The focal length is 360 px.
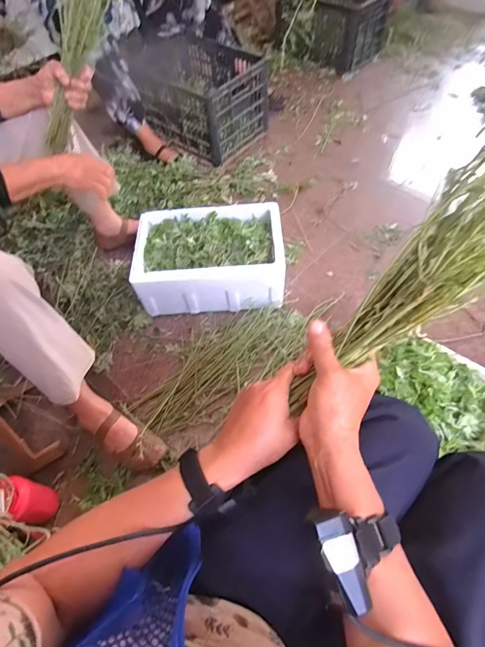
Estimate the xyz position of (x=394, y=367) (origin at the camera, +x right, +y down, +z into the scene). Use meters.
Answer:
(0.310, 0.090, 0.740)

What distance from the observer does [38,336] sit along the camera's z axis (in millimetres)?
674

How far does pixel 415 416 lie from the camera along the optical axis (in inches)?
16.31

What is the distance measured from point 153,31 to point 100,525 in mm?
1609

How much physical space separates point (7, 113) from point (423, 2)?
204.8cm

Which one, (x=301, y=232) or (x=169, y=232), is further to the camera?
(x=301, y=232)

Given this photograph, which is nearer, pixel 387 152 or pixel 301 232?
pixel 301 232

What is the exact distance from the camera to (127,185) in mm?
1232

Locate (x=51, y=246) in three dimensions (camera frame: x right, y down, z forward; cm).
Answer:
(-62.1, -25.0, 117.7)

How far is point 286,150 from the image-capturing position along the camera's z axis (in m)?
1.41

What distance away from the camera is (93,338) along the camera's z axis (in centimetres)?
100.4

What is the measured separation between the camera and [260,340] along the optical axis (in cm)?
97.0

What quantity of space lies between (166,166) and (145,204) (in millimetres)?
176

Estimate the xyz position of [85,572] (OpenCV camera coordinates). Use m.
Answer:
(-0.138, 0.219, 0.319)

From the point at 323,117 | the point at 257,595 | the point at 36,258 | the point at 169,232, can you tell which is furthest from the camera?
the point at 323,117

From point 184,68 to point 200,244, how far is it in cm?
95.8

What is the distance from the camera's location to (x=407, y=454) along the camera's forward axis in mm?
396

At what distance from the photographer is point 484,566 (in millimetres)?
344

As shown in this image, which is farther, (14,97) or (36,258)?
(36,258)

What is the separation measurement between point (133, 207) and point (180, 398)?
2.257 feet

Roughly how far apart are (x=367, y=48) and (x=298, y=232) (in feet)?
3.58

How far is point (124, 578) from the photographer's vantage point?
33.6 centimetres

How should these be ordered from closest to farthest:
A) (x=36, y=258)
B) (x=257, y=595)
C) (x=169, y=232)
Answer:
1. (x=257, y=595)
2. (x=169, y=232)
3. (x=36, y=258)
